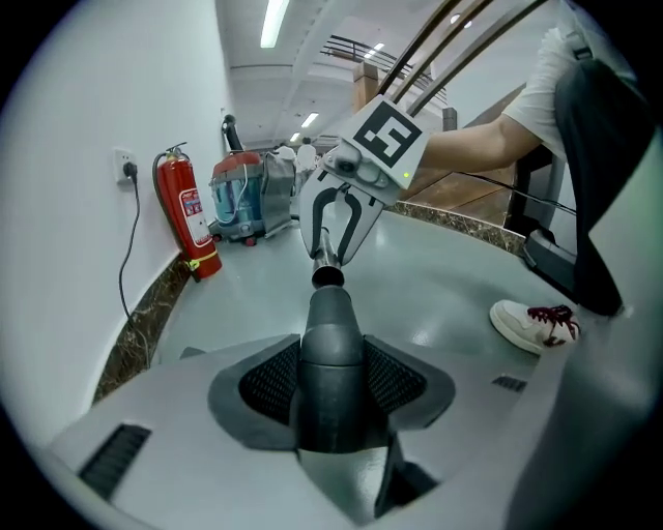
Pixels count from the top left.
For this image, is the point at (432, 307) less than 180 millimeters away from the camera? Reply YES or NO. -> NO
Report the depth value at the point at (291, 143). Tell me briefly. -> I'd estimate 4882 millimeters.
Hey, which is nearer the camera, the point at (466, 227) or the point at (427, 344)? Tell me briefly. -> Closer: the point at (427, 344)
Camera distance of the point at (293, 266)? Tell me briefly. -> Looks like 536 millimeters.
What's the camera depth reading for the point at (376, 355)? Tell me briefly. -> About 76 millimeters.
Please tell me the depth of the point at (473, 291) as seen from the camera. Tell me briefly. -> The point at (473, 291) sits about 351 millimeters away.
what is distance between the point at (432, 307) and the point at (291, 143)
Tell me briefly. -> The distance is about 6616 millimeters.
